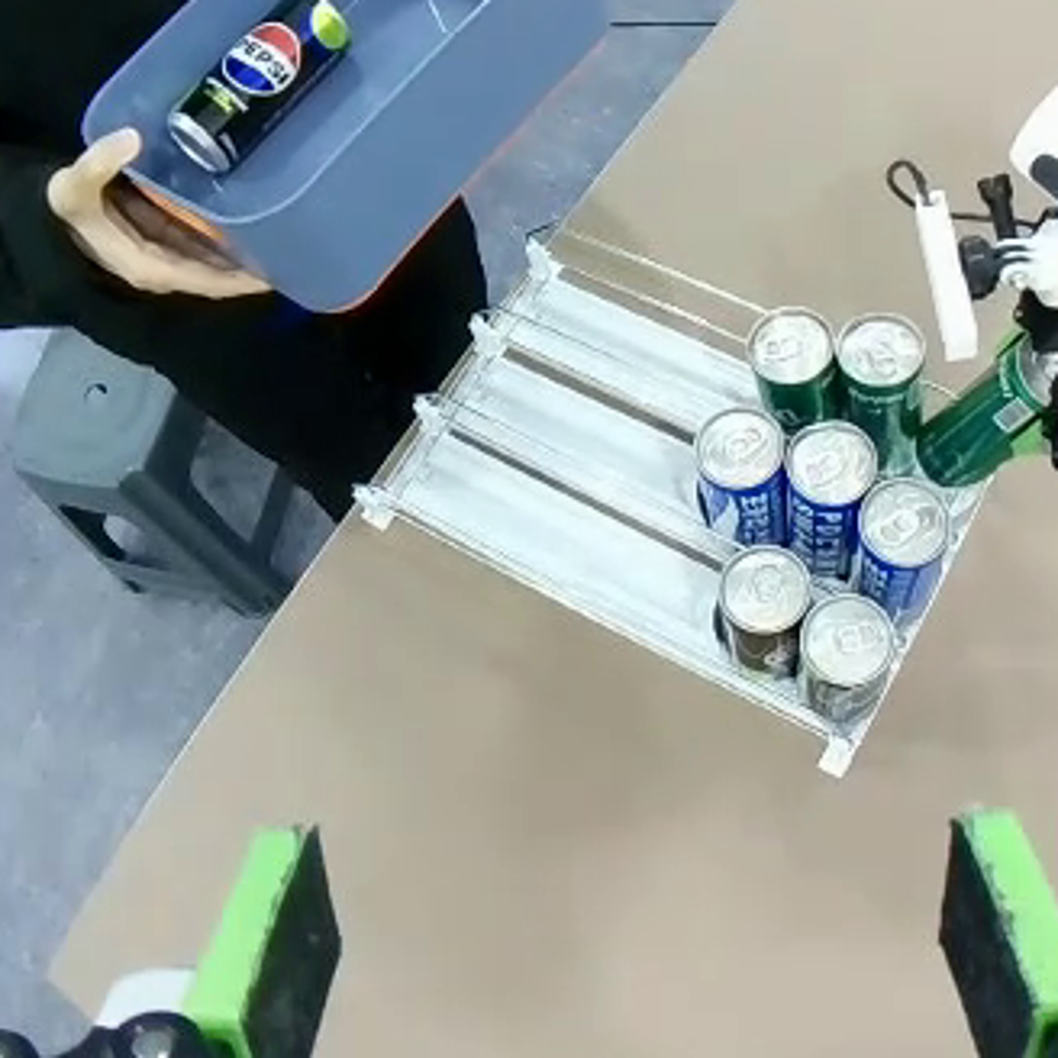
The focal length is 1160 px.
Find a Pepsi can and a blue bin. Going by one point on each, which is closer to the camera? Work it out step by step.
Pepsi can: at (740, 453), depth ~ 65.1 cm
Blue bin: at (475, 43), depth ~ 56.2 cm
Comparison: 56.2 < 65.1
Closer: blue bin
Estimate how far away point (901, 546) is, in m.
0.615
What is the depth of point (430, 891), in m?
0.709
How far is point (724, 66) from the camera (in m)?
0.940
